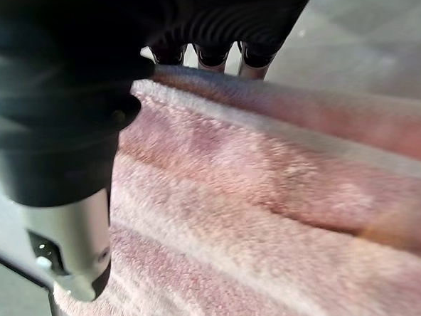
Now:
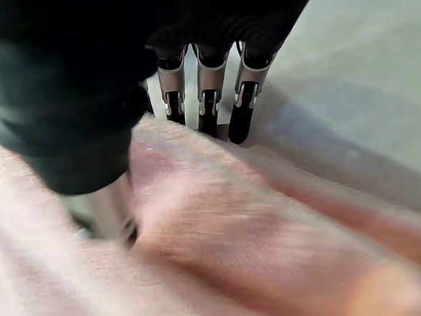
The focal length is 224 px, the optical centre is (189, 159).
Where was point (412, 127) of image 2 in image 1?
out of view
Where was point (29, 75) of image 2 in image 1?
on the gripper
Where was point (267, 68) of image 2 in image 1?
on the gripper
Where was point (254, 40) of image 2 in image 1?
on the gripper
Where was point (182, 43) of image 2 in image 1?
on the gripper
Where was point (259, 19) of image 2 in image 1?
on the gripper
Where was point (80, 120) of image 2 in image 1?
on the gripper
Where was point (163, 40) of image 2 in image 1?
on the gripper
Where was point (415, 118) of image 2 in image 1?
out of view
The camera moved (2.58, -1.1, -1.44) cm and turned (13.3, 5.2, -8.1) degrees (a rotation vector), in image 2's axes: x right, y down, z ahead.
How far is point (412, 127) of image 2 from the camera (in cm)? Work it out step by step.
Same point in image 1: out of view, so can't triangulate
Estimated depth ~ 17.2 cm
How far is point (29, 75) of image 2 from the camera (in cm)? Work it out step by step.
Same point in image 1: it moves with the camera, so can't triangulate
Estimated depth ~ 4.2 cm
